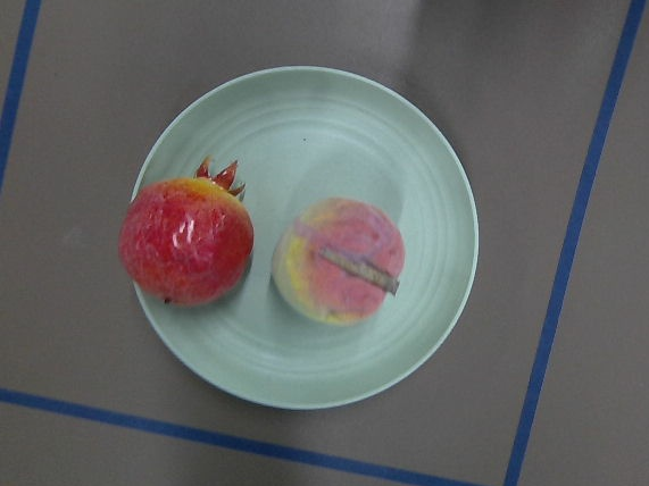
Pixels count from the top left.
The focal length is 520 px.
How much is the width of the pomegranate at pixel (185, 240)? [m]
That'd be about 0.076 meters.
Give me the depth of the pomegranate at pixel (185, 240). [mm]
About 296 millimeters from the camera.
